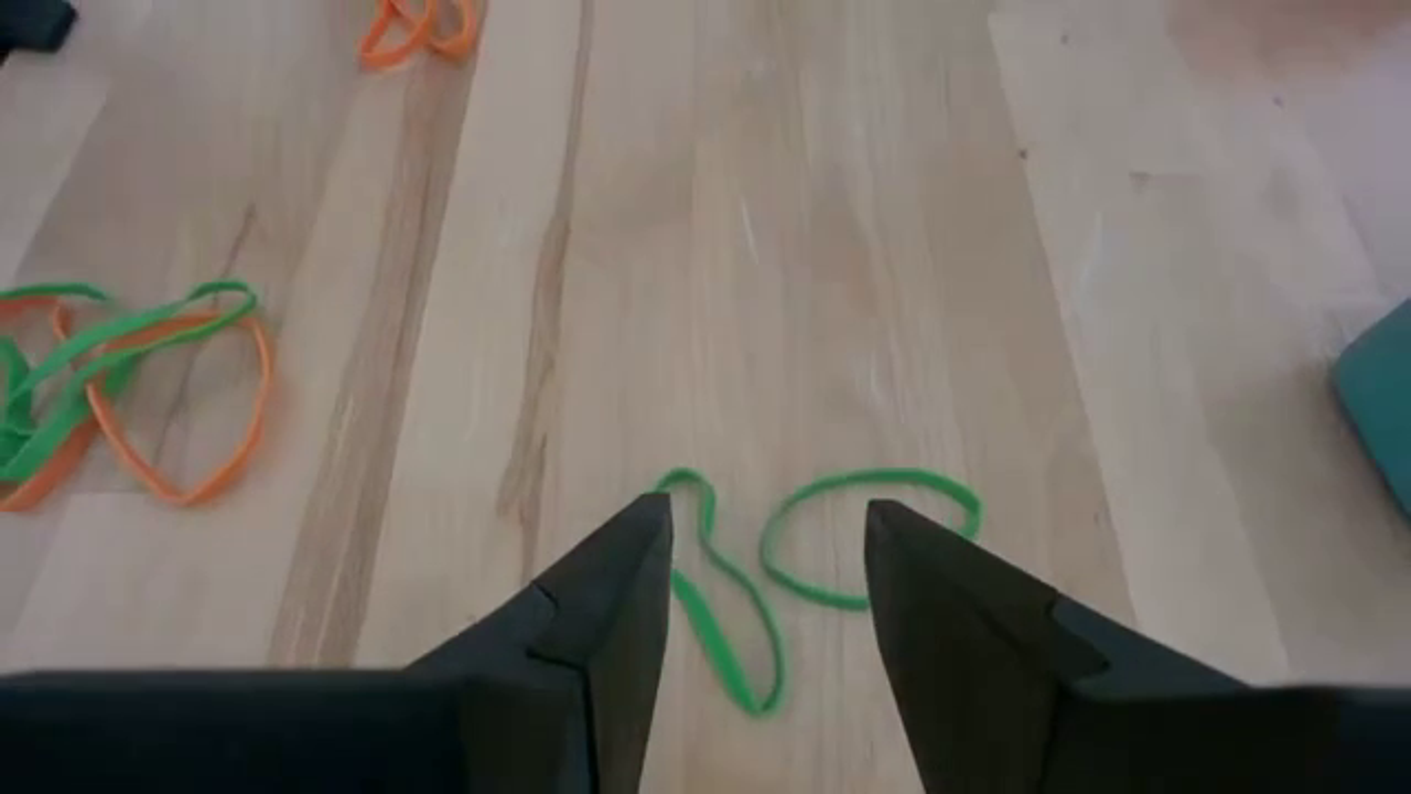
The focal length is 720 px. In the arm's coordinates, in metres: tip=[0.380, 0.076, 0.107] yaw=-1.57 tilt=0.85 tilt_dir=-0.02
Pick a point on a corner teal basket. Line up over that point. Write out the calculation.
Corner teal basket: pixel (1374, 362)
Where the gripper would land: (740, 643)
Offset right in the picture ~ 0.218 m
Offset up in the picture ~ 0.090 m
Picture right, in the arm's axes = (cos(yaw), sin(yaw)) = (cos(-1.57), sin(-1.57)) = (0.001, -1.000)
Picture up, in the arm's axes = (-sin(yaw), cos(yaw)) = (1.000, 0.001)
Move = offset right * picture right + offset up * picture up = 0.218 * (0.001, -1.000) + 0.090 * (1.000, 0.001) = (0.090, -0.218) m
Goal = tip + move = (0.380, 0.076) + (0.090, -0.218) = (0.470, -0.142) m
Distance to move = sqrt(0.090**2 + (-0.218)**2) = 0.236 m
Lined up already (within 0.02 m)? 0.236 >= 0.02, so no
